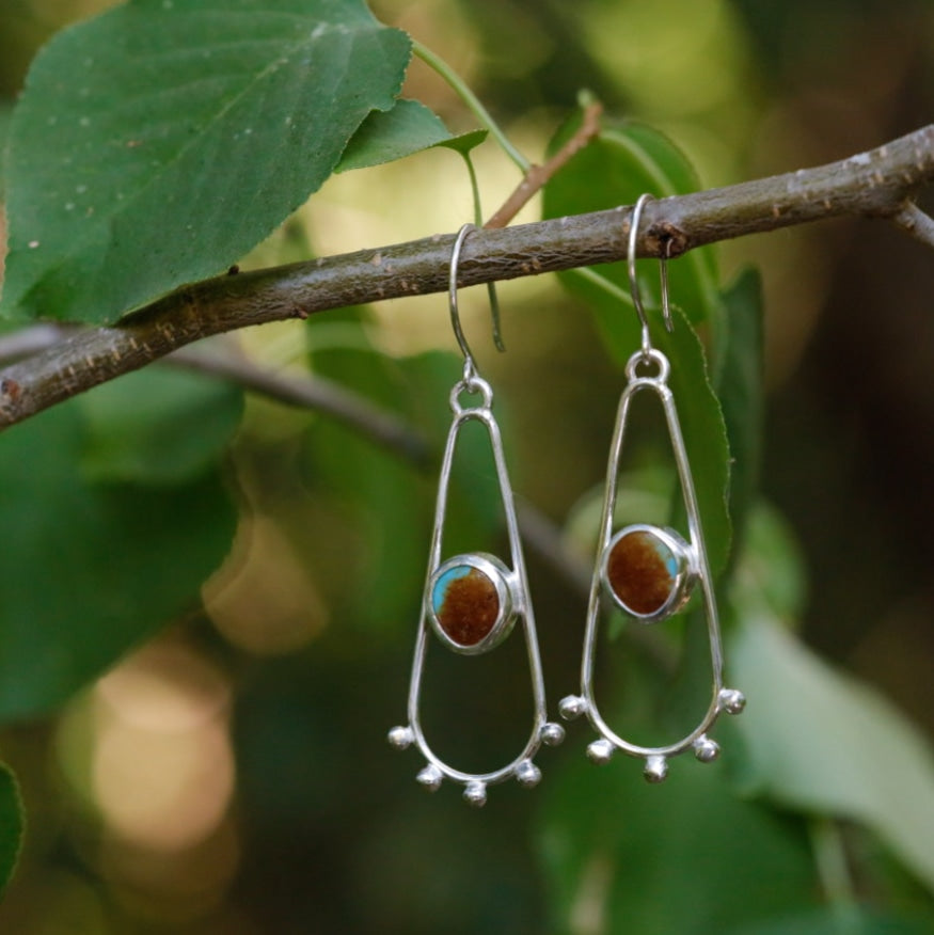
Input: how far away is the oval gemstone at (x=642, y=571) from the camera in this shot
(A) 172 millimetres
(B) 19 millimetres
(C) 83 millimetres
(D) 40 millimetres
Output: A
Input: How far off is the leaf stem at (x=471, y=102) from whoever took this picture?
(A) 198 millimetres
(B) 288 millimetres
Output: A
Input: Need the farther of the silver bezel setting at (x=502, y=596) and the green leaf at (x=741, y=393) from the camera.
(A) the silver bezel setting
(B) the green leaf
Output: B
Input: Say the depth of the spot at (x=646, y=567).
(A) 114 millimetres
(B) 172 millimetres
Output: B
